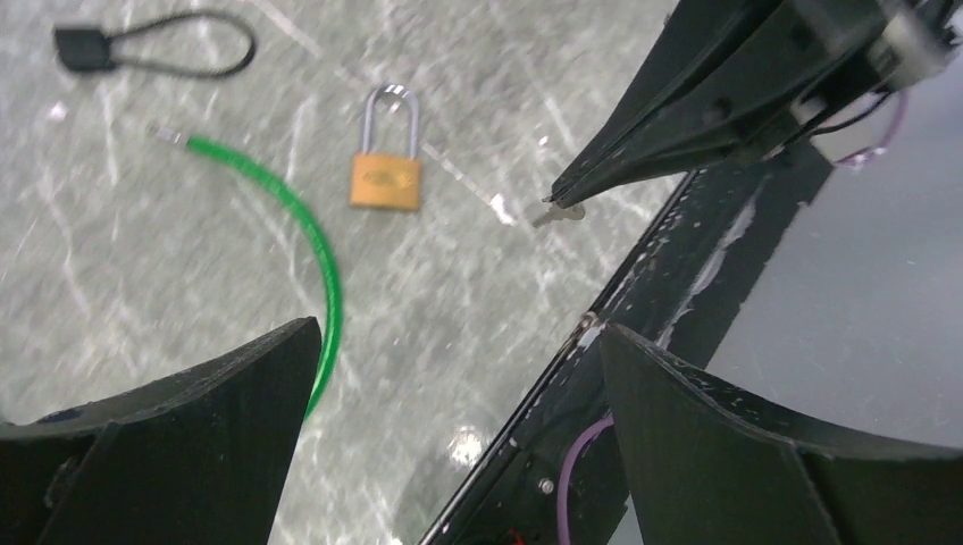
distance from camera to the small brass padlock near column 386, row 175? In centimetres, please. 41.4 cm
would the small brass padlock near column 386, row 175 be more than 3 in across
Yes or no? no
